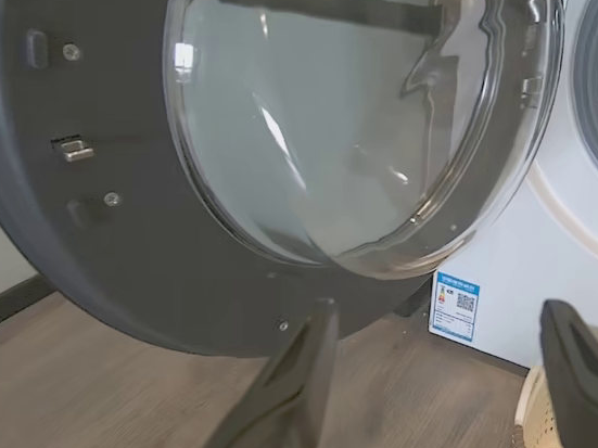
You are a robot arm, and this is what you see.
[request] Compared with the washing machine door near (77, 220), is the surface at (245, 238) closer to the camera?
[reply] no
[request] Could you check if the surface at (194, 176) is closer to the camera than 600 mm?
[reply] yes
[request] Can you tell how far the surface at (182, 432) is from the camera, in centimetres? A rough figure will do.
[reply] It's about 73 cm away.
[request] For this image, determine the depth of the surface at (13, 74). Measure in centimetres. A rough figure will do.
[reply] That's 27 cm.
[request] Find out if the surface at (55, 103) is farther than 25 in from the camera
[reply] no
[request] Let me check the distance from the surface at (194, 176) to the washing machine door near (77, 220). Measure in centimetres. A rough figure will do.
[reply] 6 cm or so.
